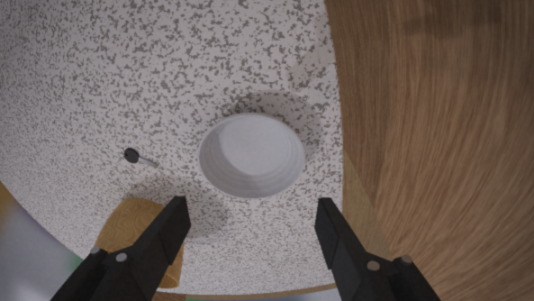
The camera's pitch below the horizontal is 54°.
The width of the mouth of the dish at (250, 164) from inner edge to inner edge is 0.095 m.
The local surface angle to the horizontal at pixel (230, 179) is 55°.
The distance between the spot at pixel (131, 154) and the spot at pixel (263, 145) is 0.152 m.
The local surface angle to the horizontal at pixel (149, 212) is 80°.
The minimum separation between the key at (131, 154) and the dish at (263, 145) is 0.067 m.
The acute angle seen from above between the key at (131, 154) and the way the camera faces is 57°.
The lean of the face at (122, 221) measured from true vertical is 5°.
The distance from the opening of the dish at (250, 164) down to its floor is 0.023 m.
